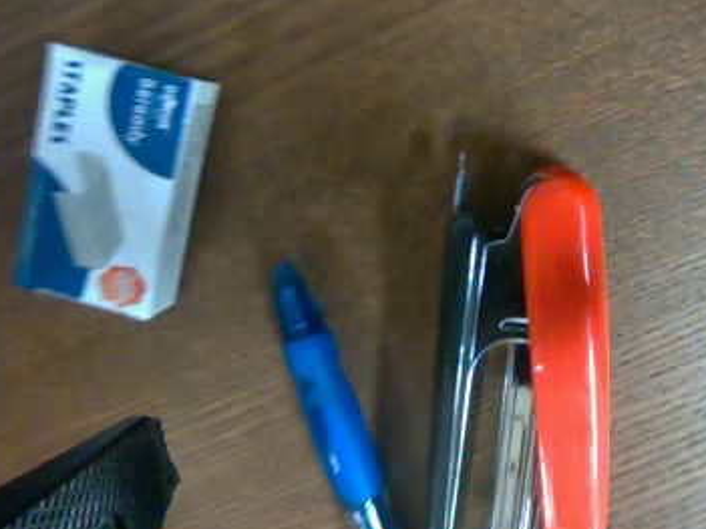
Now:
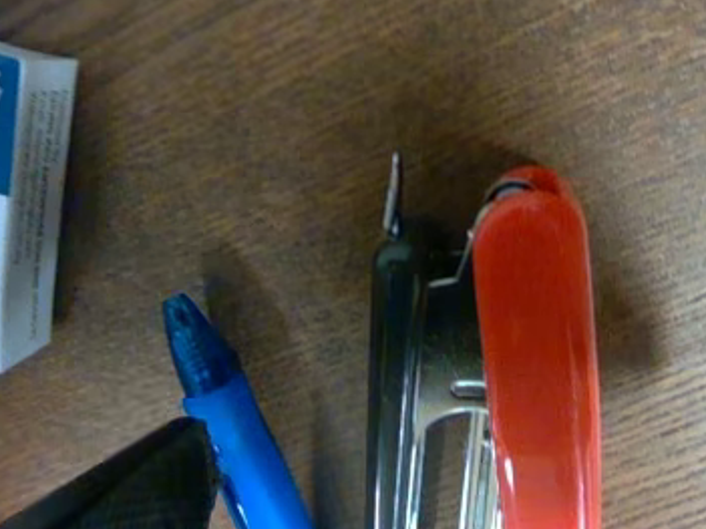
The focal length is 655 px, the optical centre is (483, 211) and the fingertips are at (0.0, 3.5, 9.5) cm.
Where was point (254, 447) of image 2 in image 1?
[336, 387]
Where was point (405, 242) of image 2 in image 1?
[469, 214]
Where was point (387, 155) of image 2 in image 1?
[449, 157]
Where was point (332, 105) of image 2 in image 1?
[408, 121]
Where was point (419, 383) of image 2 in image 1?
[477, 322]
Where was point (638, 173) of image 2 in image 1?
[632, 173]
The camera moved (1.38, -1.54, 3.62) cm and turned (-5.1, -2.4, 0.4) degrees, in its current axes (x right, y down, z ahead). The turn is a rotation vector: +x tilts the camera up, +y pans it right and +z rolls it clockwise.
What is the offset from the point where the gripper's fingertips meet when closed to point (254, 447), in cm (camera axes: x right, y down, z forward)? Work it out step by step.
In image 1: (336, 387)
Lens distortion: small
Corrected for the turn = (336, 387) rotated by (5.1, 2.4, -0.4) degrees = (368, 325)
Disparity in y = 325 - 447 = -122 px
Pixels from centre = 325 - 211 = 114 px
Depth = (focal length * move down - pixels from centre * move ahead) / disparity = (655 * (-1.54) - 114 * 3.62) / (-122) = (-1008.7 - 412.68) / (-122) = -1421.38 / (-122) = 11.7 cm
Right of the camera = (x - centre x) * depth / focal length = (254 - 483) * 11.7 / 655 = -4.1 cm
Down from the camera = (y - centre y) * depth / focal length = (447 - 211) * 11.7 / 655 = 4.2 cm
Offset = (right, down, depth) - fingertips = (-4.1, 4.2, 11.7) - (0.0, 3.5, 9.5) = (-4.1, 0.7, 2.2) cm
Between the fingers? no
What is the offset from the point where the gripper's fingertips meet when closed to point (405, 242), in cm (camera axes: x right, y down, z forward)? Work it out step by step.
In image 1: (469, 214)
Lens distortion: small
Corrected for the turn = (469, 214) rotated by (5.1, 2.4, -0.4) degrees = (496, 156)
Disparity in x = 496 - 405 = 91 px
Pixels from centre = 496 - 483 = 13 px
Depth = (focal length * move right - pixels from centre * move ahead) / disparity = (655 * 1.38 - 13 * 3.62) / 91 = (903.9 - 47.06) / 91 = 856.84 / 91 = 9.4 cm
Right of the camera = (x - centre x) * depth / focal length = (405 - 483) * 9.4 / 655 = -1.1 cm
Down from the camera = (y - centre y) * depth / focal length = (242 - 211) * 9.4 / 655 = 0.4 cm
Offset = (right, down, depth) - fingertips = (-1.1, 0.4, 9.4) - (0.0, 3.5, 9.5) = (-1.1, -3.1, -0.1) cm
Between the fingers? no
